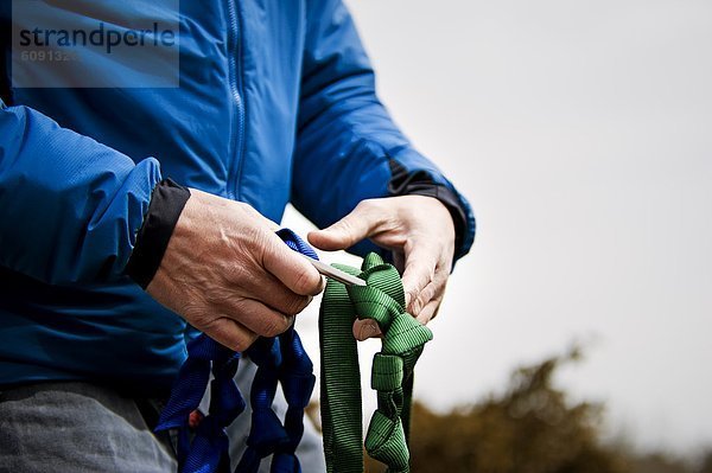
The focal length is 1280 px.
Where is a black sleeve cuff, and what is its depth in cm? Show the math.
Position in the image: (156, 230)
Endpoints: (137, 282), (175, 183)
Size in pixels = sqrt((175 - 137)**2 + (282 - 183)**2) = 106 px
True size ~ 8.5 cm
Distance from the camera = focal length * true size / size in pixels = 1280 * 8.5 / 106 = 102.6 cm
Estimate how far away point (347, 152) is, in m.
1.388
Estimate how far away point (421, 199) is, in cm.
126.6
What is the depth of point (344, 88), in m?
1.446
